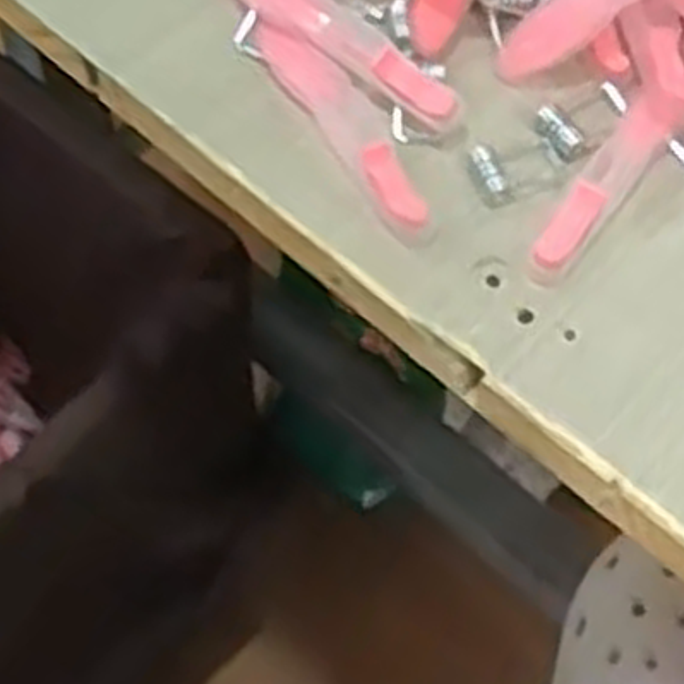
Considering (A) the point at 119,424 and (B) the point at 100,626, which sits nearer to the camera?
(A) the point at 119,424

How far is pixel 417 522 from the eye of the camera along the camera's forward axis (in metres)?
1.045

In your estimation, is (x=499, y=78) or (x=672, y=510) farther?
(x=499, y=78)

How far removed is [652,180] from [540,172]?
0.028 meters

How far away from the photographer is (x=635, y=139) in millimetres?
322

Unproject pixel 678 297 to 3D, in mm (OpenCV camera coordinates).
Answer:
(79, -10, 308)

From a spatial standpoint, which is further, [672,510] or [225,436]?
[225,436]

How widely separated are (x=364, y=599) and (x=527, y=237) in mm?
768

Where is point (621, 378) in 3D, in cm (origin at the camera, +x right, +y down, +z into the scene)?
(6.3, 0.8, 29.8)

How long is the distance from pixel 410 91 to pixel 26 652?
1.692 ft

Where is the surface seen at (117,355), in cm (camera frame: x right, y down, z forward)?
(-11.3, 0.7, 67.5)

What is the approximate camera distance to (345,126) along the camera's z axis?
32.1cm

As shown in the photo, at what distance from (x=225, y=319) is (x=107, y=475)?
0.103 metres

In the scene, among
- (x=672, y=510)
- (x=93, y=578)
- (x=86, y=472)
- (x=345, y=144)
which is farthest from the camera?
(x=93, y=578)

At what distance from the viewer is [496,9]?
34.6 cm

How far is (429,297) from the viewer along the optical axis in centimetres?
30.9

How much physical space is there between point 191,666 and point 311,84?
735 mm

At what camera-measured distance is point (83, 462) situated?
0.676 m

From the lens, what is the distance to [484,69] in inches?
13.43

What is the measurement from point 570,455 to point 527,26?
0.374 ft

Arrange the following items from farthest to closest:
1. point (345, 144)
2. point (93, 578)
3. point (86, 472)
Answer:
point (93, 578), point (86, 472), point (345, 144)

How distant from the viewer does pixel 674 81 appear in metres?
0.325

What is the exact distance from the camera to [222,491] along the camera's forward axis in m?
0.828
